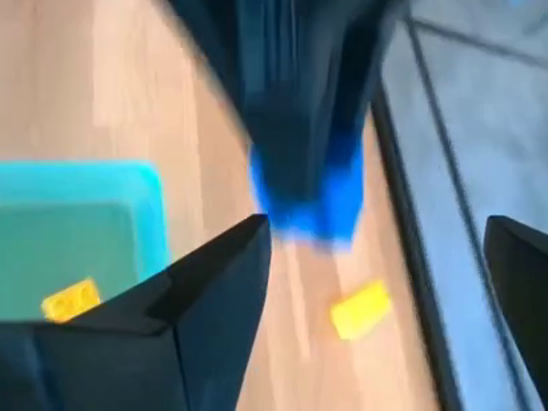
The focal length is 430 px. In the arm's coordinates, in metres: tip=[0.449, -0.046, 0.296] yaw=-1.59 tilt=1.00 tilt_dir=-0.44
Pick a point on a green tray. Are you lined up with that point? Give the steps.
Green tray: pixel (46, 231)
Where the gripper would land, going straight down: (131, 360)
Offset right in the picture ≈ -0.083 m
Offset up in the picture ≈ 0.086 m
Picture right, in the arm's axes = (cos(yaw), sin(yaw)) = (cos(-1.59), sin(-1.59)) = (-0.019, -1.000)
Picture up, in the arm's axes = (-sin(yaw), cos(yaw)) = (1.000, -0.019)
Move = offset right * picture right + offset up * picture up = -0.083 * (-0.019, -1.000) + 0.086 * (1.000, -0.019) = (0.088, 0.081) m
Goal = tip + move = (0.449, -0.046) + (0.088, 0.081) = (0.537, 0.035) m
Distance to move = sqrt(0.088^2 + 0.081^2) = 0.120 m
Lined up (within 0.02 m)? 0.120 >= 0.02, so no
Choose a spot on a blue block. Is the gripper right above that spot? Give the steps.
Blue block: pixel (339, 202)
Where the gripper would land, going straight down: (131, 360)
Offset right in the picture ≈ 0.005 m
Offset up in the picture ≈ 0.022 m
Picture right, in the arm's axes = (cos(yaw), sin(yaw)) = (cos(-1.59), sin(-1.59)) = (-0.019, -1.000)
Picture up, in the arm's axes = (-sin(yaw), cos(yaw)) = (1.000, -0.019)
Move = offset right * picture right + offset up * picture up = 0.005 * (-0.019, -1.000) + 0.022 * (1.000, -0.019) = (0.022, -0.005) m
Goal = tip + move = (0.449, -0.046) + (0.022, -0.005) = (0.471, -0.051) m
Distance to move = sqrt(0.022^2 + (-0.005)^2) = 0.023 m
Lined up (within 0.02 m)? 0.023 >= 0.02, so no
